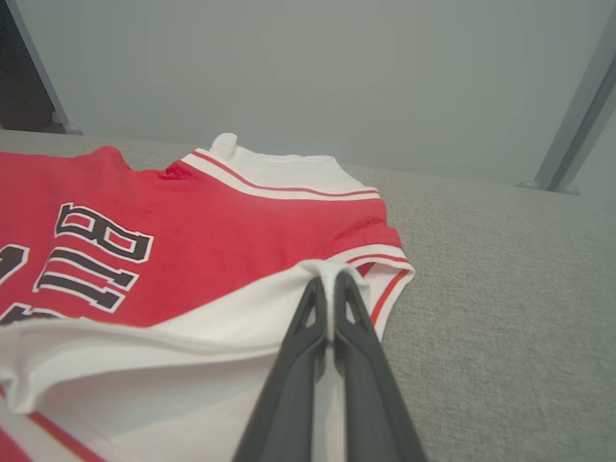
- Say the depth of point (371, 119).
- The distance between the lens and point (371, 119) is 0.552 metres.
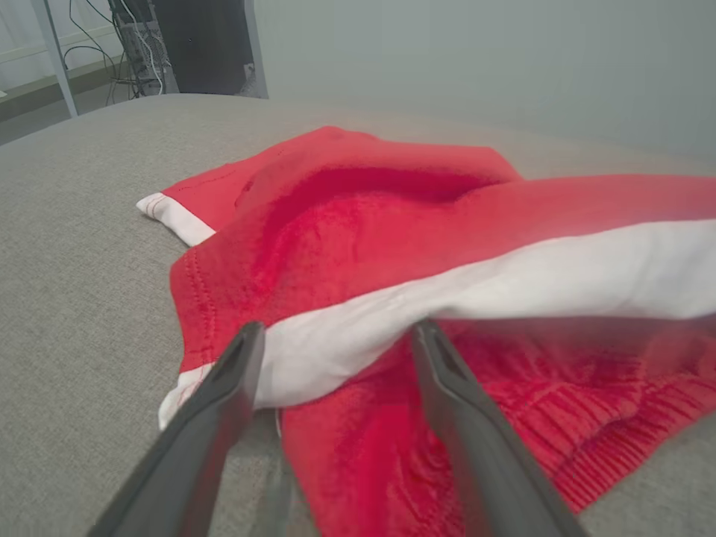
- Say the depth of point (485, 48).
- The distance between the lens and point (485, 48) is 0.587 metres.
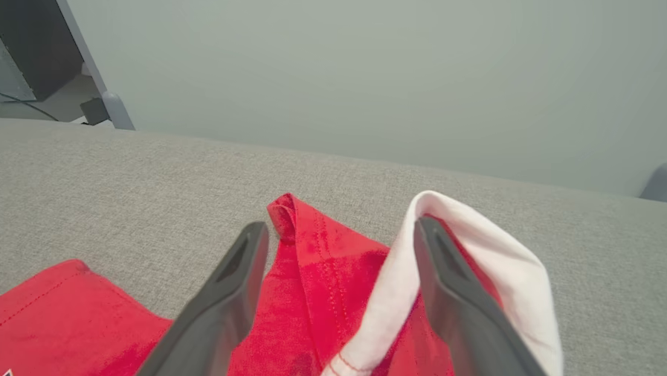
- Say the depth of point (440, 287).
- The distance between the lens and point (440, 287) is 0.080 metres.
